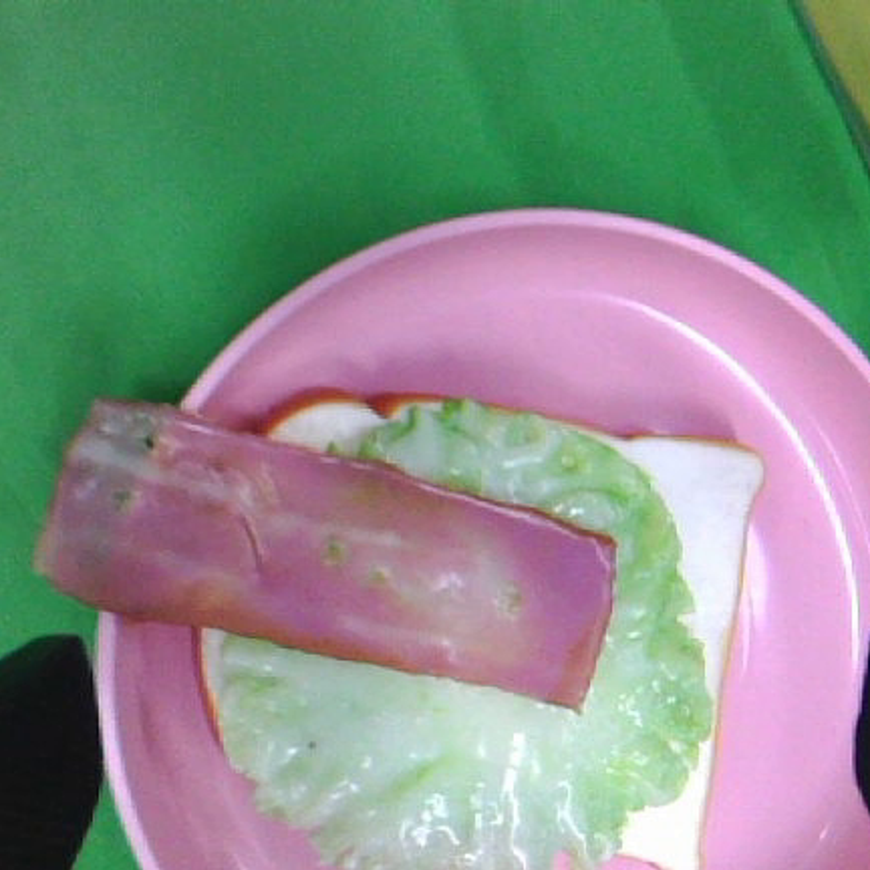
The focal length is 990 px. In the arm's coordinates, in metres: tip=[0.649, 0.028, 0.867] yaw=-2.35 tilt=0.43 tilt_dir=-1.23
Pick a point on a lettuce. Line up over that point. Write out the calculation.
Lettuce: at (482, 774)
Spot straight below the gripper: (375, 589)
Offset right in the picture ≈ 0.027 m
Offset up in the picture ≈ -0.044 m
Picture right, in the arm's axes = (cos(yaw), sin(yaw)) = (cos(-2.35), sin(-2.35)) = (-0.703, -0.711)
Picture up, in the arm's axes = (-sin(yaw), cos(yaw)) = (0.711, -0.703)
Move = offset right * picture right + offset up * picture up = 0.027 * (-0.703, -0.711) + (-0.044) * (0.711, -0.703) = (-0.050, 0.012) m
Target = tip + move = (0.649, 0.028) + (-0.050, 0.012) = (0.599, 0.040) m
Length of the move = sqrt((-0.050)^2 + 0.012^2) = 0.051 m
Lined up already (within 0.02 m)? 0.051 >= 0.02, so no
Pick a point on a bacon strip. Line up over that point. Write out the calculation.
Bacon strip: at (331, 554)
Spot straight below the gripper: (375, 589)
Offset right in the picture ≈ -0.010 m
Offset up in the picture ≈ 0.007 m
Picture right, in the arm's axes = (cos(yaw), sin(yaw)) = (cos(-2.35), sin(-2.35)) = (-0.703, -0.711)
Picture up, in the arm's axes = (-sin(yaw), cos(yaw)) = (0.711, -0.703)
Move = offset right * picture right + offset up * picture up = -0.010 * (-0.703, -0.711) + 0.007 * (0.711, -0.703) = (0.012, 0.002) m
Target = tip + move = (0.649, 0.028) + (0.012, 0.002) = (0.661, 0.030) m
Length of the move = sqrt(0.012^2 + 0.002^2) = 0.012 m
Lined up already (within 0.02 m)? 0.012 < 0.02, so yes
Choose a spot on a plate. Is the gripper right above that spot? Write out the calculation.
Plate: at (824, 423)
Spot straight below the gripper: (375, 589)
Offset right in the picture ≈ 0.119 m
Offset up in the picture ≈ 0.040 m
Picture right, in the arm's axes = (cos(yaw), sin(yaw)) = (cos(-2.35), sin(-2.35)) = (-0.703, -0.711)
Picture up, in the arm's axes = (-sin(yaw), cos(yaw)) = (0.711, -0.703)
Move = offset right * picture right + offset up * picture up = 0.119 * (-0.703, -0.711) + 0.040 * (0.711, -0.703) = (-0.055, -0.113) m
Target = tip + move = (0.649, 0.028) + (-0.055, -0.113) = (0.594, -0.085) m
Length of the move = sqrt((-0.055)^2 + (-0.113)^2) = 0.126 m
Lined up (within 0.02 m)? 0.126 >= 0.02, so no
